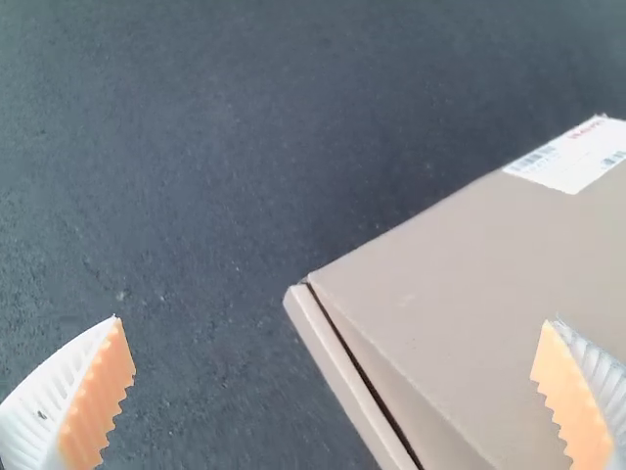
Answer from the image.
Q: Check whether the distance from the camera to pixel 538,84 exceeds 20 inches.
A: no
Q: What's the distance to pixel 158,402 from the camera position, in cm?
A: 26.1
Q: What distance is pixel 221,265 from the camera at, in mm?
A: 281
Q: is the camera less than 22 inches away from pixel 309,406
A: yes
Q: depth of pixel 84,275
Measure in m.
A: 0.268
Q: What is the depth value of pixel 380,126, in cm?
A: 31.2
